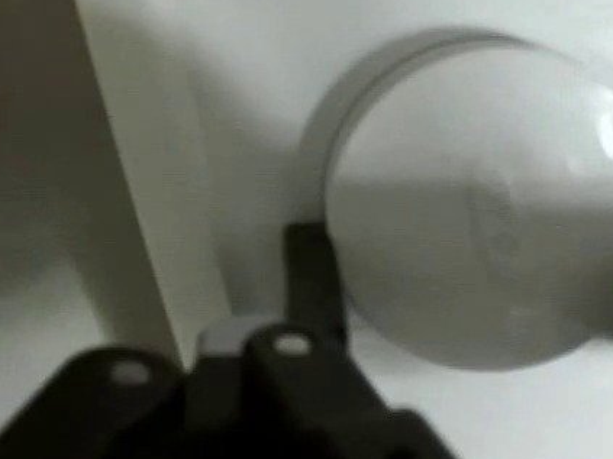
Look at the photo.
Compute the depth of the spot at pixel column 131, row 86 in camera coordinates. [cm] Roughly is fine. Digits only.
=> 16
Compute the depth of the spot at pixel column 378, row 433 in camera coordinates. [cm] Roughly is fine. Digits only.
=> 10
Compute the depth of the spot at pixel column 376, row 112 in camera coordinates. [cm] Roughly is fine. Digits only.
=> 15
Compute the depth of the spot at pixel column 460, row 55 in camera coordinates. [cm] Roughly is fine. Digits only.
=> 15
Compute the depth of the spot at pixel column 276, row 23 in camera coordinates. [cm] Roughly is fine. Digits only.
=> 16
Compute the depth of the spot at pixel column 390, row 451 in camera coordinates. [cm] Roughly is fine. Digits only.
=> 10
